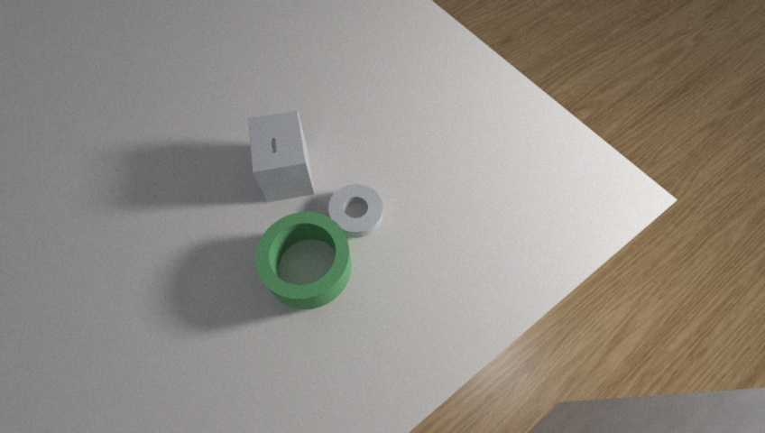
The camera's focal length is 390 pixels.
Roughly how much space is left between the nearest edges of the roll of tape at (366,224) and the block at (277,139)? 3.1 centimetres.
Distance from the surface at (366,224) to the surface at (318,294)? 11.5 centimetres.
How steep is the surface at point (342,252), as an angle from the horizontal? 0 degrees.
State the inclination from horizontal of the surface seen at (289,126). 0 degrees.
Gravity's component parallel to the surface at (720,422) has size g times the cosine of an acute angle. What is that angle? 0 degrees.
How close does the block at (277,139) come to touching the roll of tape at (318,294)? 5.0 centimetres.
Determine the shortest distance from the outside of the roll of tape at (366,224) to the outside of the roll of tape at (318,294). 0.6 centimetres.
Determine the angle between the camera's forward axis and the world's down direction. 27 degrees.
